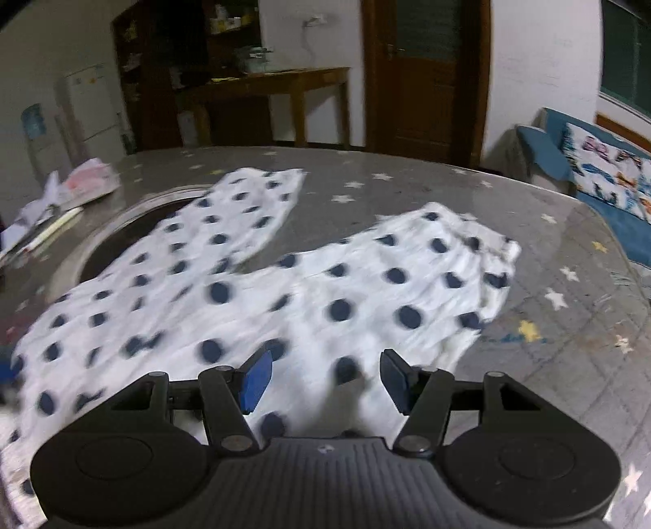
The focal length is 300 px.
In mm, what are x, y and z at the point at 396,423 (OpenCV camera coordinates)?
(40, 79, 154)

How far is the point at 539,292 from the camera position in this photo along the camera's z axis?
21.9 centimetres

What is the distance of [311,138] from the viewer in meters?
2.251

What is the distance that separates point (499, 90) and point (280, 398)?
2113 mm

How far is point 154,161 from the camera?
59.0 centimetres

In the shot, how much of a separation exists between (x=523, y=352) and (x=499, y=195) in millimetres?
269

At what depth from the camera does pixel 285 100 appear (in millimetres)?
2088

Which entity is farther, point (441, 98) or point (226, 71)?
point (226, 71)

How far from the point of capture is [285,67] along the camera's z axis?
6.232 ft

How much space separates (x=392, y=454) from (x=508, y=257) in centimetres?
25.3

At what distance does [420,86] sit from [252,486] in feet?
7.858

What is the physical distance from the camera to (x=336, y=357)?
0.606ft

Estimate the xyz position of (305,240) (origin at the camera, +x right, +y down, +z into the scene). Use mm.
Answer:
(-19, -41, 293)

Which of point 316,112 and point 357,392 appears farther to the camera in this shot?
point 316,112

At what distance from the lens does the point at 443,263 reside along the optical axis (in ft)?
0.800

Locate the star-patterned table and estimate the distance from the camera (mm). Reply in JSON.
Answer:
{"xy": [549, 252], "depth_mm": 261}

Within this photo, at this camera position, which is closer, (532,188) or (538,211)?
(538,211)

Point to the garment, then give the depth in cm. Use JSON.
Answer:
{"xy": [325, 292], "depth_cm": 22.5}

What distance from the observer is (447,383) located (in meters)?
0.082
